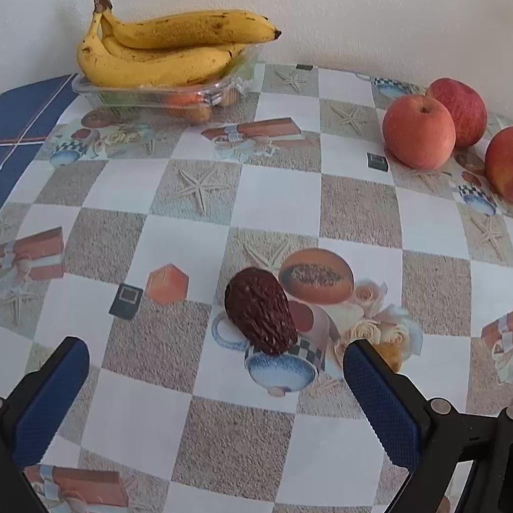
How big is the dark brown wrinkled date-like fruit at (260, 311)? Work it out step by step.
Actual size ~ 5.4 cm
Opposite edges: (238, 273), (284, 351)
Size in the image = sqrt((284 - 238)**2 + (351 - 273)**2) = 91 px
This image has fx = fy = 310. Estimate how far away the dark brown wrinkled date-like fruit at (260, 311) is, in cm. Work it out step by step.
Depth = focal length * actual size / size in the image = 310 * 5.4 / 91 = 18.4 cm
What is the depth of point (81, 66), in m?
0.263
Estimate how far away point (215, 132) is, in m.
0.281
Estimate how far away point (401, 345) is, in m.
0.172
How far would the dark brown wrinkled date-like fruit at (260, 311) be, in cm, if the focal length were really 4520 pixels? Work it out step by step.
Depth = focal length * actual size / size in the image = 4520 * 5.4 / 91 = 268.2 cm
